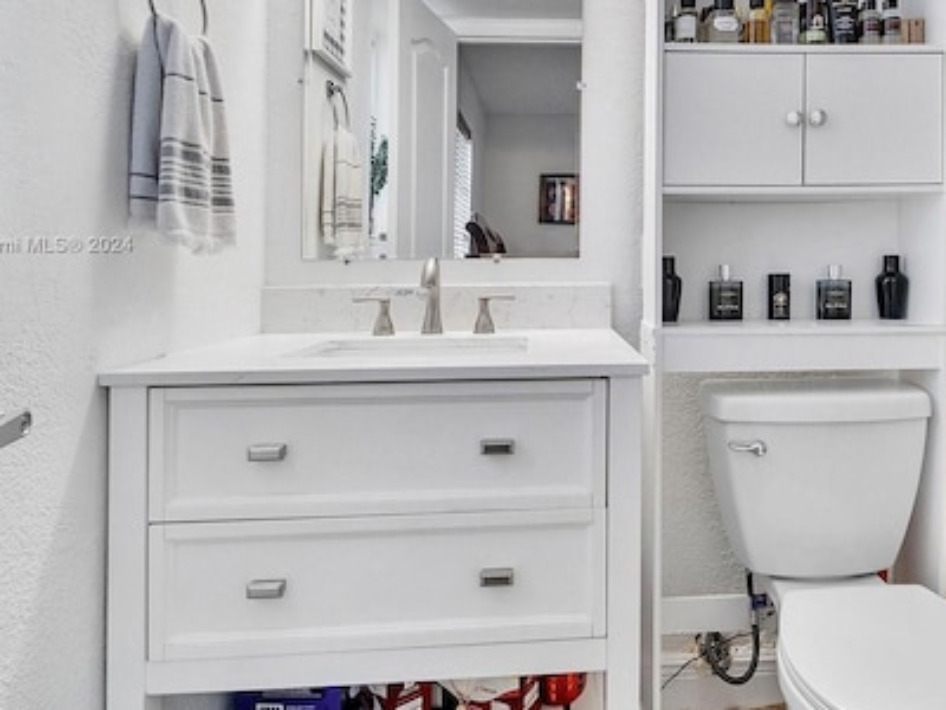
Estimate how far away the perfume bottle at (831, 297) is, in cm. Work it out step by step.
Edges: (834, 265), (834, 321)
Actual span ≈ 13.8 cm
Apparent span = 321 - 265 = 56 px
Focal length ≈ 820 px
Distance = focal length × actual span / apparent span = 820 × 13.8 / 56 = 202.1 cm
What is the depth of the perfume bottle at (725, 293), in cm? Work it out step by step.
Edges: (725, 264), (725, 322)
Actual span ≈ 13.9 cm
Apparent span = 322 - 264 = 58 px
Distance = focal length × actual span / apparent span = 820 × 13.9 / 58 = 196.5 cm
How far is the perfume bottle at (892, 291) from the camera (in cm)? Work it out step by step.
Edges: (892, 253), (892, 320)
Actual span ≈ 16.4 cm
Apparent span = 320 - 253 = 67 px
Distance = focal length × actual span / apparent span = 820 × 16.4 / 67 = 200.7 cm
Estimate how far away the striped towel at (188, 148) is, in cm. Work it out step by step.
Edges: (180, 23), (180, 245)
Actual span ≈ 37.0 cm
Apparent span = 245 - 23 = 222 px
Distance = focal length × actual span / apparent span = 820 × 37.0 / 222 = 136.7 cm
